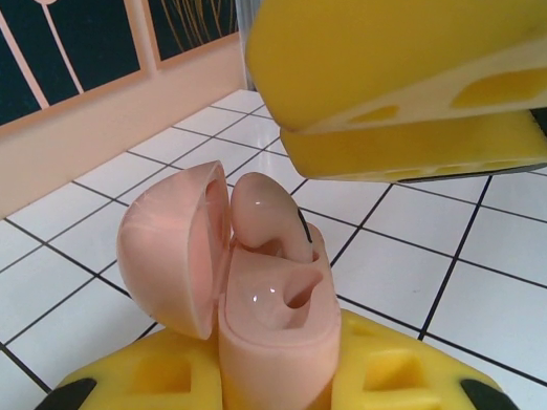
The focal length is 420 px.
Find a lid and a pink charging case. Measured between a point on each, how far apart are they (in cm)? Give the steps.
Lid: at (174, 233), depth: about 7.1 cm
Pink charging case: at (267, 296), depth: about 7.4 cm
Gap in the image plane: about 2.0 cm
Depth gap = 7.4 - 7.1 = 0.3 cm
Total distance = sqrt(gap in the image plane^2 + depth gap^2) = sqrt(2.0^2 + 0.3^2) = 2.0 cm
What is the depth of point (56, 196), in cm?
56.4
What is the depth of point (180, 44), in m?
0.70
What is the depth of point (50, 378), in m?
0.33
